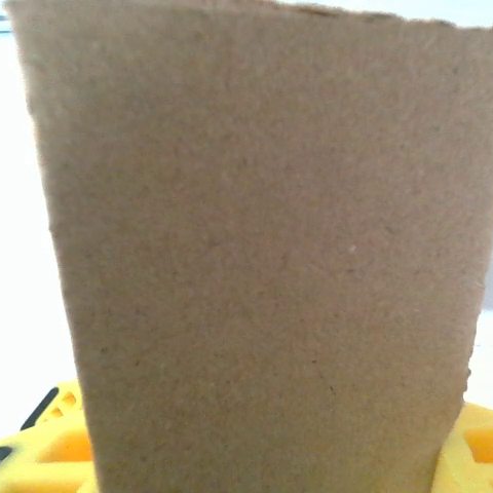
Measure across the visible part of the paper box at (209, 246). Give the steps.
Physical size ≈ 5.9 cm
Edge pixels: (55, 246), (491, 246)
Size in pixels = 491 - 55 = 436 px
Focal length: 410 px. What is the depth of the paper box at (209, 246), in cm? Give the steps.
Distance from the camera = focal length · physical size / size in pixels = 410 · 5.9 / 436 = 5.5 cm
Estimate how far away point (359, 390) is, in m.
0.060
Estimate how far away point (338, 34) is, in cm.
4.6
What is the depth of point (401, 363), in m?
0.061
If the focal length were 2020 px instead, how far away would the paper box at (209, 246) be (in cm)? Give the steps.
Distance from the camera = focal length · physical size / size in pixels = 2020 · 5.9 / 436 = 27.3 cm
